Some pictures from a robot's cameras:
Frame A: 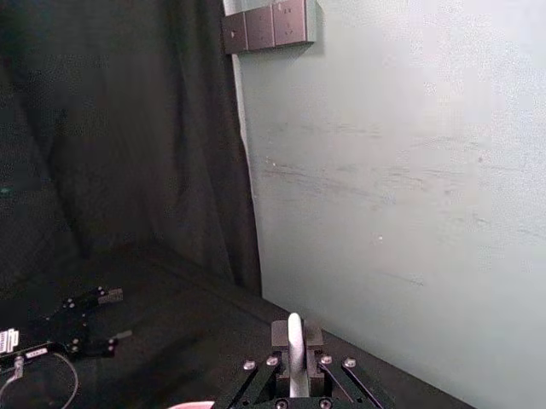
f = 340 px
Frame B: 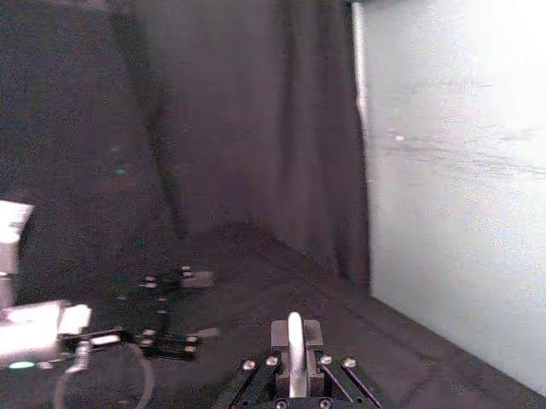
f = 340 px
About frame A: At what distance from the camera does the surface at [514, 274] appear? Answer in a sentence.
Its depth is about 62.3cm.
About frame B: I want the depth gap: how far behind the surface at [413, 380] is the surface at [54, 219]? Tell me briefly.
32.8cm, approximately.
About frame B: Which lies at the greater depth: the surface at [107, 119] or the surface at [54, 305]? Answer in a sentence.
The surface at [107, 119] is deeper.
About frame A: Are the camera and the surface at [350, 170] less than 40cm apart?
no
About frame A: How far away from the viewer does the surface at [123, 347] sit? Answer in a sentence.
The depth is 57.1cm.
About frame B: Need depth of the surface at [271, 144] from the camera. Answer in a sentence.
The camera is 82.6cm from the surface at [271, 144].
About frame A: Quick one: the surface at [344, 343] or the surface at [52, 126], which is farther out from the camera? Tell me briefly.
Probably the surface at [52, 126].
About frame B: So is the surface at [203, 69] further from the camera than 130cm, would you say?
no
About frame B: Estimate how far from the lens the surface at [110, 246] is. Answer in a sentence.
It's roughly 75.8cm from the lens.
